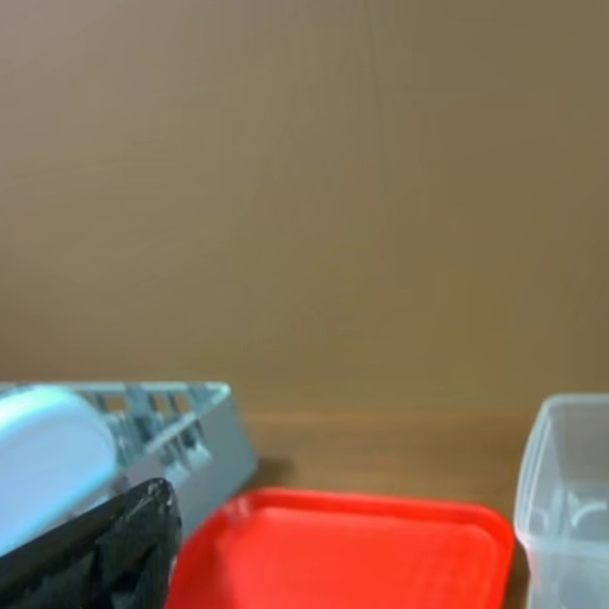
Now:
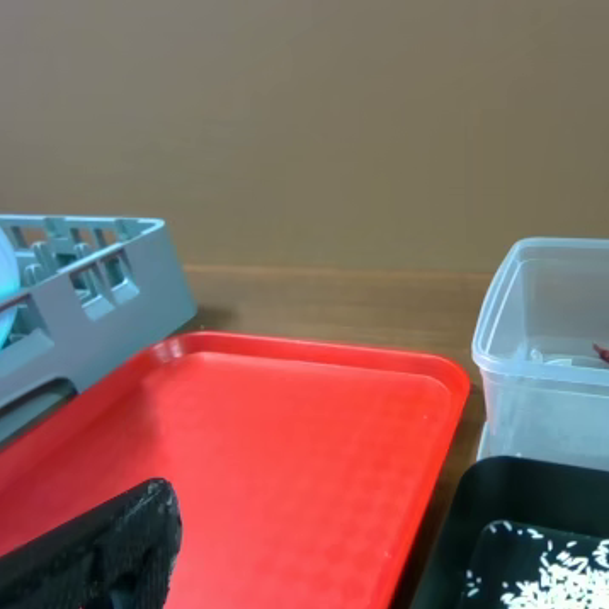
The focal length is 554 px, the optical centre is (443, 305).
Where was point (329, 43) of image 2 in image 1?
[367, 221]
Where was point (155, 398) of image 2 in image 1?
[229, 561]
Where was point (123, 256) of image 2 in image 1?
[196, 424]
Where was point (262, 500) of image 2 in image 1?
out of view
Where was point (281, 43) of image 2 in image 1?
[326, 224]
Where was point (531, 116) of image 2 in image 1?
[548, 271]
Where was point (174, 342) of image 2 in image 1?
[242, 501]
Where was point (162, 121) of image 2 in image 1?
[224, 291]
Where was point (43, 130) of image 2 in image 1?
[122, 303]
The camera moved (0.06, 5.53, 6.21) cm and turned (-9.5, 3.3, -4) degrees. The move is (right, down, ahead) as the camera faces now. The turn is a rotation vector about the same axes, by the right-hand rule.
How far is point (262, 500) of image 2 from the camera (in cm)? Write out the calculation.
Same point in image 1: out of view, so can't triangulate
Depth ≈ 33.9 cm
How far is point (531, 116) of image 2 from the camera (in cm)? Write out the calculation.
Same point in image 1: (548, 271)
Lens distortion: small
With the camera's turn undone = (548, 271) rotated by (9.5, -3.3, 4) degrees = (523, 184)
Parallax in y = 184 - 116 = 68 px
Pixels from centre = 184 - 305 = -121 px
Depth = (focal length * move down - pixels from centre * move ahead) / parallax = (554 * 5.53 - (-121) * 6.21) / 68 = (3063.62 - (-751.41)) / 68 = 3815.03 / 68 = 56.1 cm
